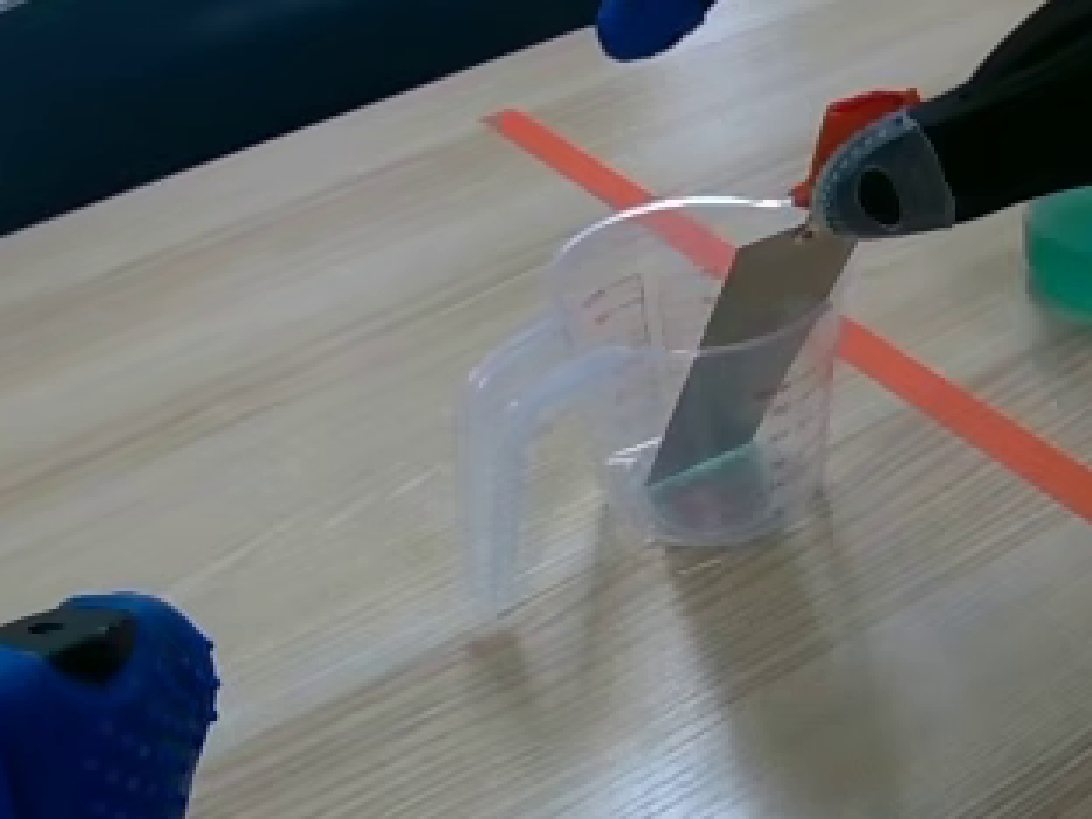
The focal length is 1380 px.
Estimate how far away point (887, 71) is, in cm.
69.8
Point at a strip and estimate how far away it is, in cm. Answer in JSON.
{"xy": [1016, 449], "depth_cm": 46.8}
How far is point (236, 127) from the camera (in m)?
0.741
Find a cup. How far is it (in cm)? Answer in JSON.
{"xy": [621, 379], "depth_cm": 39.5}
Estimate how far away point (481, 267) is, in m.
0.599
